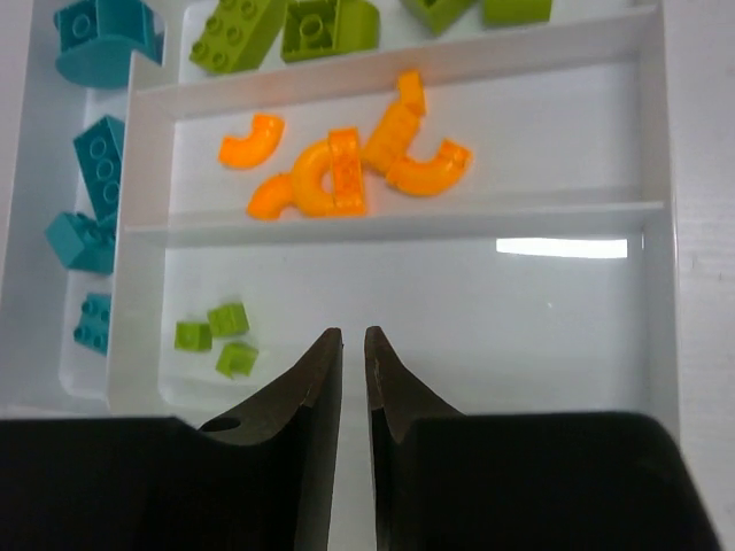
The correct sideways move for the gripper to avoid the orange lego @ (248, 152) is to the right.
To line the curved orange brick @ (273, 195) up with the gripper, the robot's other arm would have to move it in this image to the right.
